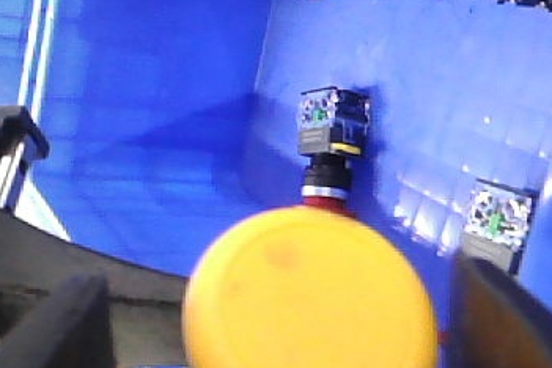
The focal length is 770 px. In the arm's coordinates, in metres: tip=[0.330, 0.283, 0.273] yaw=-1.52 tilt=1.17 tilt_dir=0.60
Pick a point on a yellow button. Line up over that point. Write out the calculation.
Yellow button: pixel (310, 335)
Spot straight below the gripper: (282, 325)
Gap right in the image ≈ 0.010 m
Gap up in the image ≈ -0.005 m
Image right, in the arm's axes = (cos(yaw), sin(yaw)) = (cos(-1.52), sin(-1.52)) = (0.051, -0.999)
Image up, in the arm's axes = (-sin(yaw), cos(yaw)) = (0.999, 0.051)
Move = gap right × image right + gap up × image up = 0.010 × (0.051, -0.999) + (-0.005) × (0.999, 0.051) = (-0.004, -0.010) m
New position = tip + move = (0.330, 0.283) + (-0.004, -0.010) = (0.326, 0.273) m
Length of the move = √((-0.004)² + (-0.010)²) = 0.011 m
Lined up before moving (within 0.02 m)? 0.011 < 0.02, so yes
